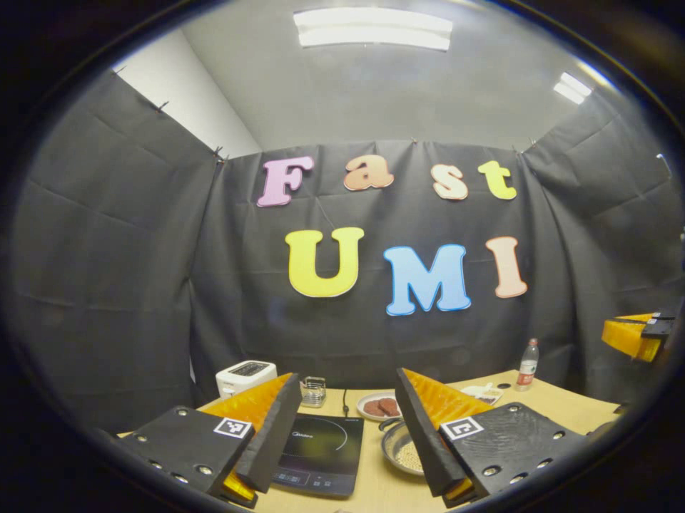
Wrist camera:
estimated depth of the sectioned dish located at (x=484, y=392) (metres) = 0.564
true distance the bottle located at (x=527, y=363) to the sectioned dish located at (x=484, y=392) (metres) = 0.200
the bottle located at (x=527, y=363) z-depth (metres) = 0.513
